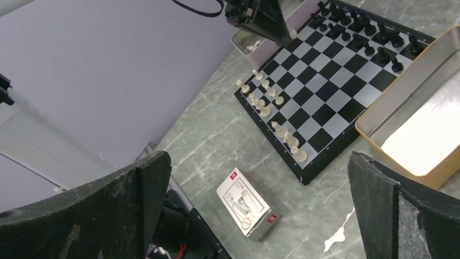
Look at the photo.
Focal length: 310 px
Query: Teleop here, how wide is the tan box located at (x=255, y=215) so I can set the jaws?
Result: 0.052 metres.
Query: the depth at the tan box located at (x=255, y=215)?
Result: 0.439 metres.
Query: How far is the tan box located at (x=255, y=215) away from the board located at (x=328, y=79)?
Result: 0.248 metres.
